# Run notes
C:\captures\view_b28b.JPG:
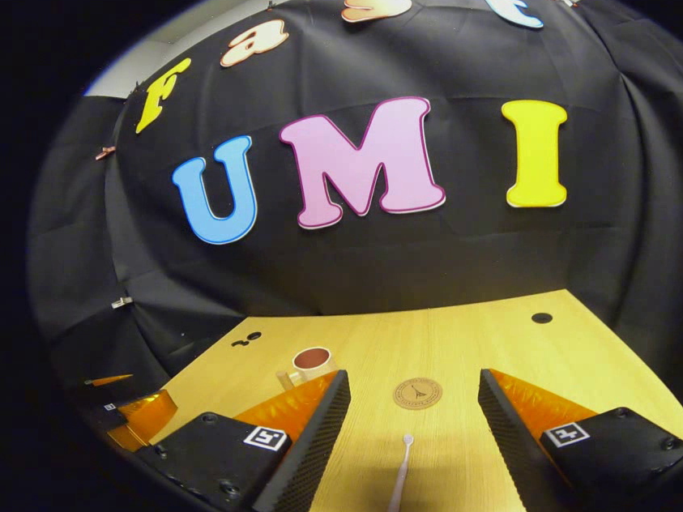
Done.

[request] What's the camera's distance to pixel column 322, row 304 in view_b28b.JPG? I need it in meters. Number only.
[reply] 0.779
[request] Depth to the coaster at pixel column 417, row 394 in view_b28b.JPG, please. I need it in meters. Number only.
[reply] 0.385
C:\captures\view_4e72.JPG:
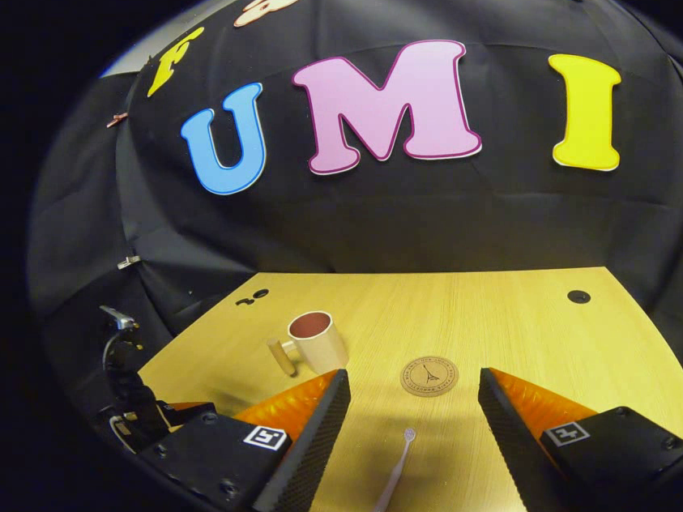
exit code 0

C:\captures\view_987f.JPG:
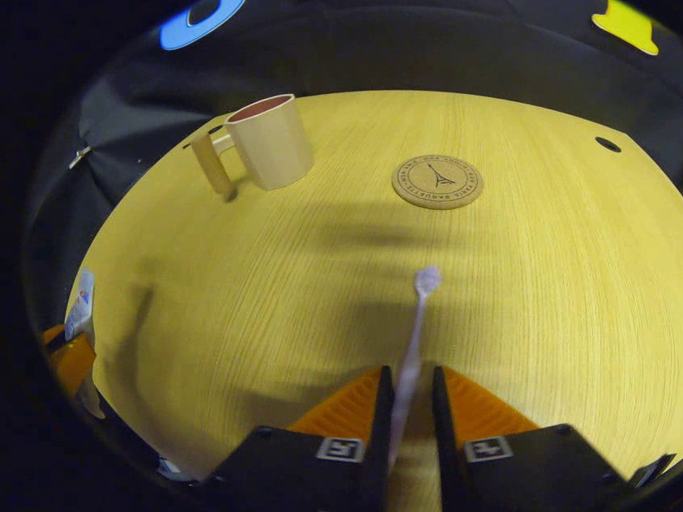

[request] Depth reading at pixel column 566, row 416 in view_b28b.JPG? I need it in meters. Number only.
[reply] 0.056
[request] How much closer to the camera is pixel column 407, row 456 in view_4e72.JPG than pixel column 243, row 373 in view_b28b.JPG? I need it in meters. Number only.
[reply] 0.343
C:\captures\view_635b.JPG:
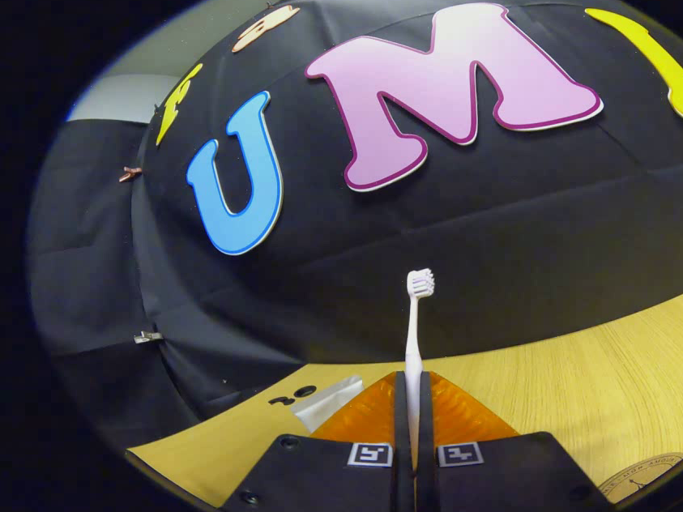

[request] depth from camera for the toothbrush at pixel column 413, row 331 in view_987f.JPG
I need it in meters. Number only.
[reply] 0.155
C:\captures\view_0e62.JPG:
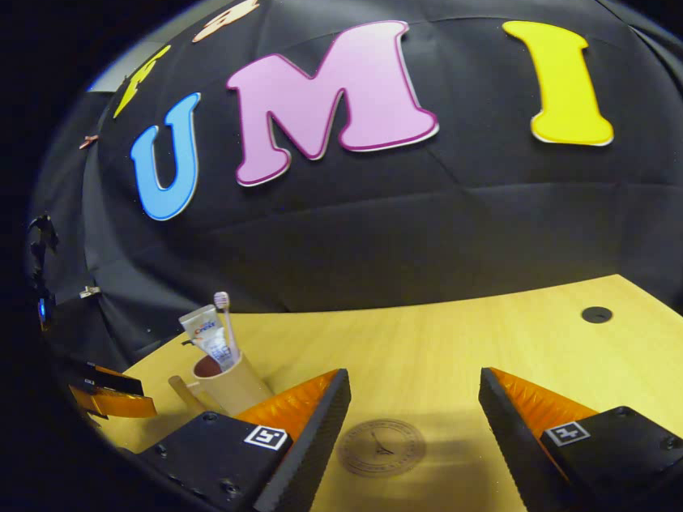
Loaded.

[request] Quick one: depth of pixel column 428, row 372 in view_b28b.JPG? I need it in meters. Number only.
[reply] 0.438
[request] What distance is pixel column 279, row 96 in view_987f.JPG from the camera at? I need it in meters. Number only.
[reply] 0.228
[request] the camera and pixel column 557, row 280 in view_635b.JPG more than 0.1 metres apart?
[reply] yes
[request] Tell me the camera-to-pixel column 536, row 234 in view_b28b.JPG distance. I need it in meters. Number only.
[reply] 0.509
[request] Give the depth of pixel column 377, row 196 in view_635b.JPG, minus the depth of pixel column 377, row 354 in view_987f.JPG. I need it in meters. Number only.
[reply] 0.196
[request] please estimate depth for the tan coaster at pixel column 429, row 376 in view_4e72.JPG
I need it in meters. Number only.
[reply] 0.335
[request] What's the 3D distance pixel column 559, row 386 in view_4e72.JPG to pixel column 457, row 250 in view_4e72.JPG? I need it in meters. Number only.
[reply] 0.415
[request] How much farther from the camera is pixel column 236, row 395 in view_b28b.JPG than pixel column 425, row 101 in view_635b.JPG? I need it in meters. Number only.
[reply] 0.205
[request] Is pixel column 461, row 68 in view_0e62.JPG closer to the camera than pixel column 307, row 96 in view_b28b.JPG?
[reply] yes
